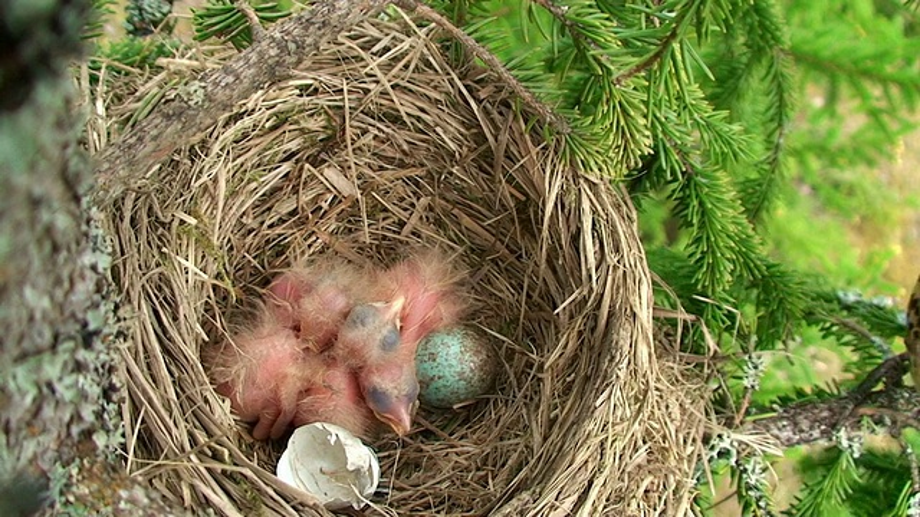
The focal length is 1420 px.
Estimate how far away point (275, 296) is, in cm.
44.1
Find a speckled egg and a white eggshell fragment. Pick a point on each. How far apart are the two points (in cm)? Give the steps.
Speckled egg: pixel (454, 366), depth ≈ 44.1 cm
White eggshell fragment: pixel (329, 466), depth ≈ 41.3 cm
Offset across the image ≈ 4.5 cm
Depth offset = 44.1 − 41.3 = 2.8 cm
Total distance = √(offset across the image² + depth offset²) = √(4.5² + 2.8²) = 5.3 cm
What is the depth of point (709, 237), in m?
0.391
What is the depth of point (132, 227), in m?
0.383
